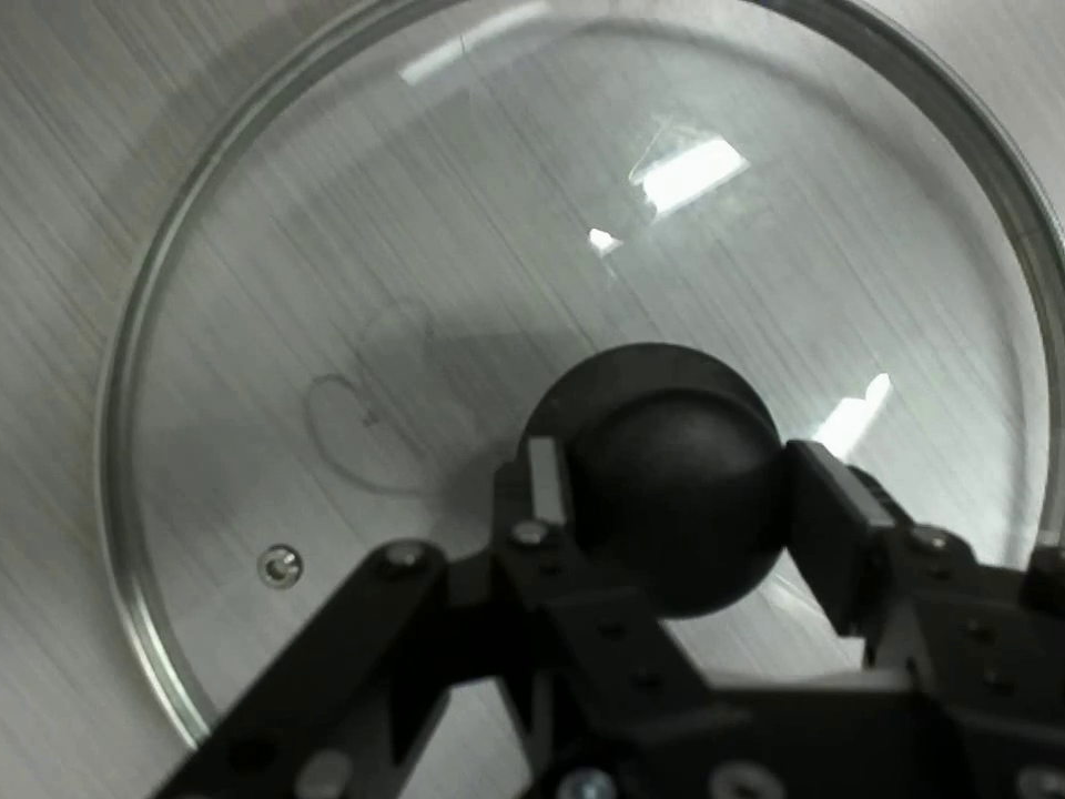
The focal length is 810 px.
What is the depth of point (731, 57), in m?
0.22
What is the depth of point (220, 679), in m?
0.22
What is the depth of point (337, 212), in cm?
21.7
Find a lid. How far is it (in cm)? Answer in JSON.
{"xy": [515, 186], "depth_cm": 21.9}
